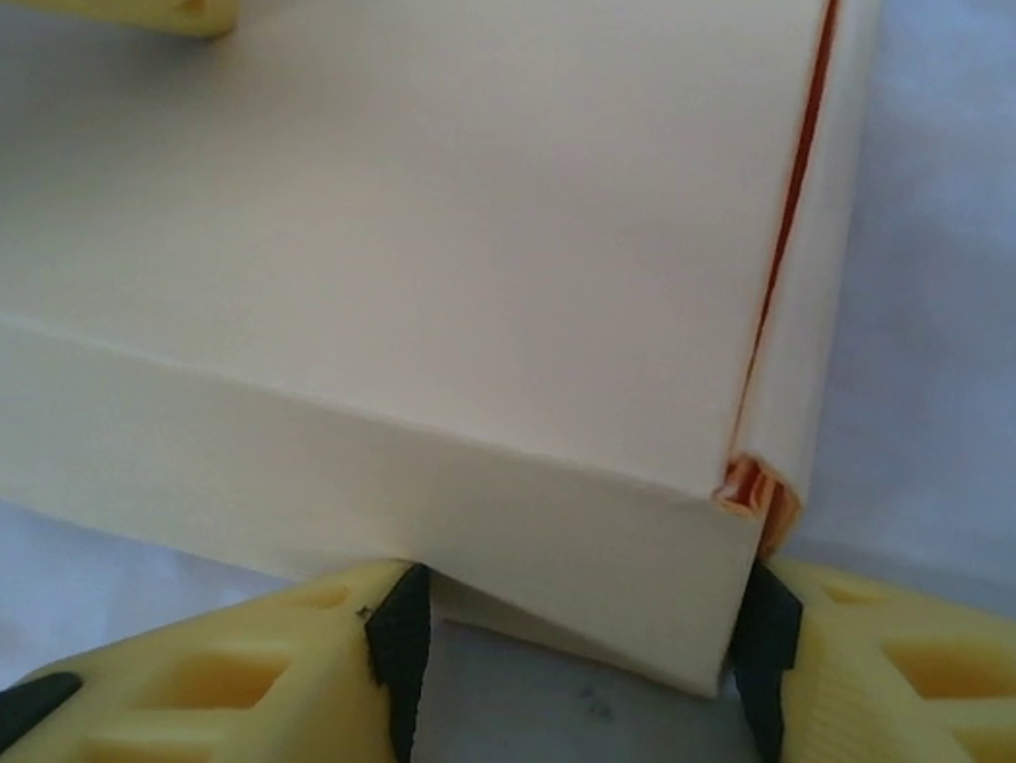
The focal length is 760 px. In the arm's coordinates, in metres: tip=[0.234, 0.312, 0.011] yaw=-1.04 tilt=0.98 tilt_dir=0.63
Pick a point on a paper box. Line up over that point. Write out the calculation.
Paper box: pixel (443, 269)
Spot straight below the gripper: (588, 594)
Gap right in the image ≈ -0.011 m
Gap up in the image ≈ 0.027 m
Image right, in the arm's axes = (cos(yaw), sin(yaw)) = (cos(-1.04), sin(-1.04)) = (0.506, -0.862)
Image up, in the arm's axes = (-sin(yaw), cos(yaw)) = (0.862, 0.506)
Move = gap right · image right + gap up · image up = -0.011 · (0.506, -0.862) + 0.027 · (0.862, 0.506) = (0.018, 0.023) m
Target = tip + move = (0.234, 0.312) + (0.018, 0.023) = (0.252, 0.335) m
Distance to move = √(0.018² + 0.023²) = 0.029 m
Lined up already (within 0.02 m)? 0.029 ≥ 0.02, so no
